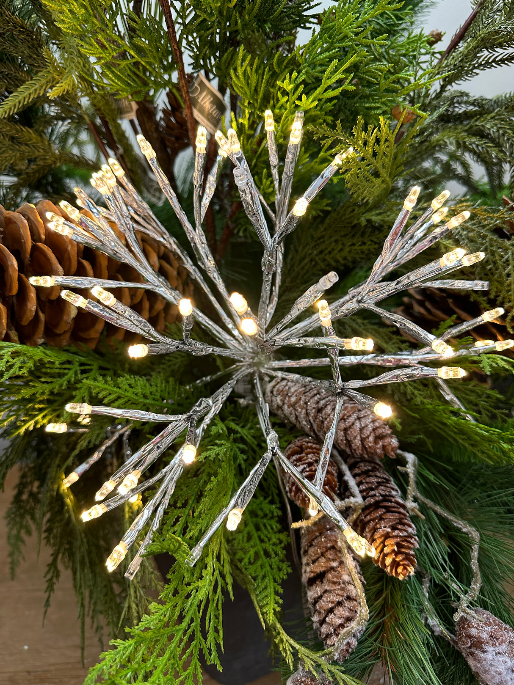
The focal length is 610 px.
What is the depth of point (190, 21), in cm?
40.0
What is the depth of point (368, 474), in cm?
40.2
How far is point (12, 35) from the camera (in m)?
0.439
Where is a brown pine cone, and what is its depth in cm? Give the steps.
Pixel: (328, 586)
Edges: (316, 521), (343, 660)
Size in pixels = sqrt((343 - 316)**2 + (660 - 521)**2) = 142 px
Physical size ~ 8.8 cm
Depth = focal length * physical size / size in pixels = 610 * 8.8 / 142 = 37.8 cm
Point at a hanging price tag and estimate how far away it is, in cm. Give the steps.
Pixel: (207, 103)
Edges: (197, 74), (216, 131)
Size in pixels = sqrt((216 - 197)**2 + (131 - 74)**2) = 60 px
Physical size ~ 4.1 cm
Depth = focal length * physical size / size in pixels = 610 * 4.1 / 60 = 41.7 cm
